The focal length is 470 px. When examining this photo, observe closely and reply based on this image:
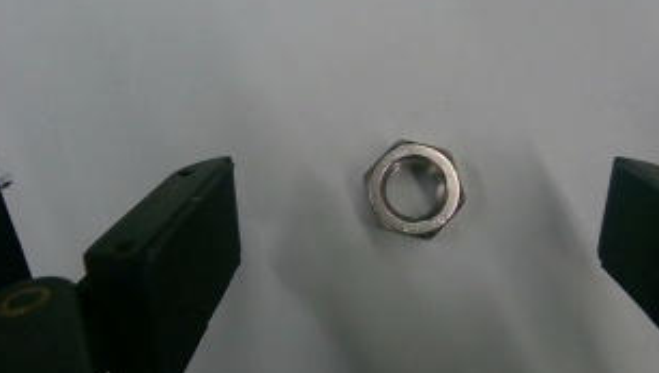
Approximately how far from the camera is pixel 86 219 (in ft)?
0.399

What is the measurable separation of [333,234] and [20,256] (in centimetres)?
7.7

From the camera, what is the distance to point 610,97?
11.1cm

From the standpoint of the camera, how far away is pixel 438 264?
0.366 feet

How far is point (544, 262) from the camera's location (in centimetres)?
10.9

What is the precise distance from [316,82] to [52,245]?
0.076 metres

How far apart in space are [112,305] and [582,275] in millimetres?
99

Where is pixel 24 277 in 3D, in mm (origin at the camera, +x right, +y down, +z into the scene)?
(-74, 22, 122)

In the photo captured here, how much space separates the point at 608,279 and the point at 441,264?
40 millimetres

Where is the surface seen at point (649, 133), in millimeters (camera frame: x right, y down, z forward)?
(80, -13, 109)

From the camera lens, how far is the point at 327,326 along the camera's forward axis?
0.113 meters

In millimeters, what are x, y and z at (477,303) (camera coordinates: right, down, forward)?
(35, 28, 110)

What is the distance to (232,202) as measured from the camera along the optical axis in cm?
10.5

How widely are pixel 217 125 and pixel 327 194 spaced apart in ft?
0.108

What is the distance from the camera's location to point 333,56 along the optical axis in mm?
119

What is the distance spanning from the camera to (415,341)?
110 mm

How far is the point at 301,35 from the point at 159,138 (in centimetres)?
4.5

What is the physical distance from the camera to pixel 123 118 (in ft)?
0.404
